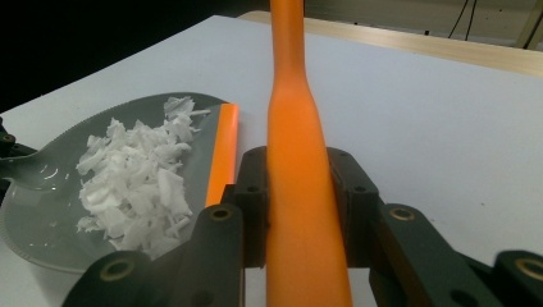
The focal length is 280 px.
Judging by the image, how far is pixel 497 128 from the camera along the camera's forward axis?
228mm

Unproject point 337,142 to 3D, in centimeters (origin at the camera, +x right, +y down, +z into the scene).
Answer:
(5.8, -0.9, 24.4)

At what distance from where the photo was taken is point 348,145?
0.239 meters

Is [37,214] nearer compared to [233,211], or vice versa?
[233,211]

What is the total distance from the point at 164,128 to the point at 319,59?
0.701 ft

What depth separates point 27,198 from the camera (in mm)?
197

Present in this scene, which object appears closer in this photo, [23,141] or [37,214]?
[37,214]

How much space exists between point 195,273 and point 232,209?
0.076 ft

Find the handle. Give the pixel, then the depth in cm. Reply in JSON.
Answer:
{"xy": [301, 159], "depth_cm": 9.6}

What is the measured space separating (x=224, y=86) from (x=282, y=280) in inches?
11.99

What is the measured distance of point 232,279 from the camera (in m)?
0.050

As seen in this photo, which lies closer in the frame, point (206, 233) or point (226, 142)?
point (206, 233)

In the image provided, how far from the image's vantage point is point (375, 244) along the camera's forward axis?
0.240ft

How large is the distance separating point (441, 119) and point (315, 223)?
0.221m

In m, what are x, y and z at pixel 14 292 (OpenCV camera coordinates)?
(-0.173, 0.094, 0.188)

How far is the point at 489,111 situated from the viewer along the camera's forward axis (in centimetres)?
24.3

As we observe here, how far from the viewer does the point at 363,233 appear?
0.078 m

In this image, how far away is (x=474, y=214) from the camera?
7.01 inches

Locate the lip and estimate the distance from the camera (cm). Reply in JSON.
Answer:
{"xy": [224, 154], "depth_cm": 22.6}
